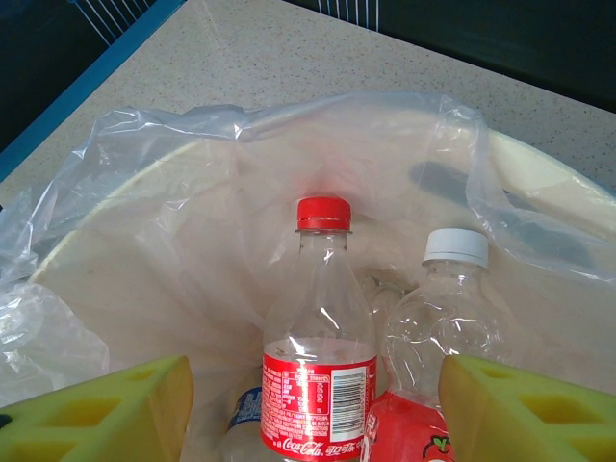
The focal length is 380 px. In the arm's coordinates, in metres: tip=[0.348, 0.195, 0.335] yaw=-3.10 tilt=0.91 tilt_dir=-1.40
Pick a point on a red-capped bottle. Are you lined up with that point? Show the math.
Red-capped bottle: at (320, 319)
Where the gripper would land if lowered vertically: (347, 392)
Error right in the image ~ -0.013 m
Error up in the image ~ 0.036 m
Image right, in the arm's axes = (cos(yaw), sin(yaw)) = (cos(-3.10), sin(-3.10)) = (-0.999, -0.042)
Image up, in the arm's axes = (-sin(yaw), cos(yaw)) = (0.042, -0.999)
Move = error right * image right + error up * image up = -0.013 * (-0.999, -0.042) + 0.036 * (0.042, -0.999) = (0.014, -0.035) m
Goal = tip + move = (0.348, 0.195) + (0.014, -0.035) = (0.362, 0.160) m
Length of the move = sqrt(0.014**2 + (-0.035)**2) = 0.038 m
Lined up (within 0.02 m)? 0.038 >= 0.02, so no
